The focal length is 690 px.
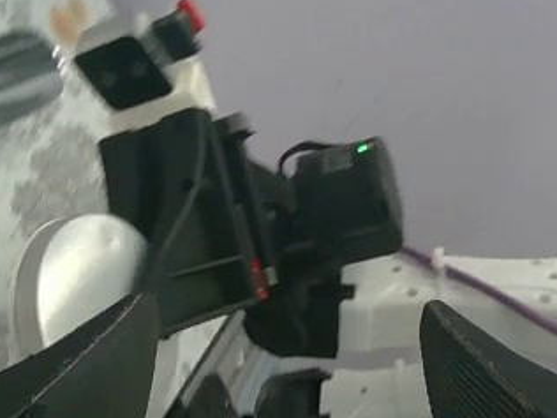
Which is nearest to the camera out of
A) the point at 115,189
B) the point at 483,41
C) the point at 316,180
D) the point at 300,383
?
the point at 115,189

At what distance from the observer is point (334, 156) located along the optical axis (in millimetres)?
409

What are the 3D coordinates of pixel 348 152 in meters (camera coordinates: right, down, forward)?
(0.041, -0.033, 0.407)

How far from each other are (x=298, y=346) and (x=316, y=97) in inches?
15.41

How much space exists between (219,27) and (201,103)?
0.415 m

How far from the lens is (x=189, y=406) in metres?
0.646

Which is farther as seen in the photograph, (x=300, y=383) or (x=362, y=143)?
(x=300, y=383)

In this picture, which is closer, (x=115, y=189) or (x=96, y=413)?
(x=96, y=413)

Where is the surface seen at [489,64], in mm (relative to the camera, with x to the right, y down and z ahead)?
(220, -150, 720)

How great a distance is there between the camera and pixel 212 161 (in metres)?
0.338

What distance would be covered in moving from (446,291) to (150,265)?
0.752ft

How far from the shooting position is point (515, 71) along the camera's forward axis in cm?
71.6

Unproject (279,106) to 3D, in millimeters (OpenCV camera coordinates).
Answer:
(1, -115, 784)

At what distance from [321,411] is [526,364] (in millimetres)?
465

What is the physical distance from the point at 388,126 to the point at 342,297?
362mm

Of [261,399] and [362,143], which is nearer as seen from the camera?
[362,143]

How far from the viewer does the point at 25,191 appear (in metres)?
0.533

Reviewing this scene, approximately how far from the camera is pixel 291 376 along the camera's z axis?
58.9 cm

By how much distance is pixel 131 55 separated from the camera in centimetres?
34.9

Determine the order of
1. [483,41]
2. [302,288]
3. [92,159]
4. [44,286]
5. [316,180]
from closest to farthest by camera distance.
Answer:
[44,286] < [316,180] < [302,288] < [92,159] < [483,41]

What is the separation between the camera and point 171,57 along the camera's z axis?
361mm

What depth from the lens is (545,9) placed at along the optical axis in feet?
2.264

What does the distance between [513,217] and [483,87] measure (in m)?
0.150
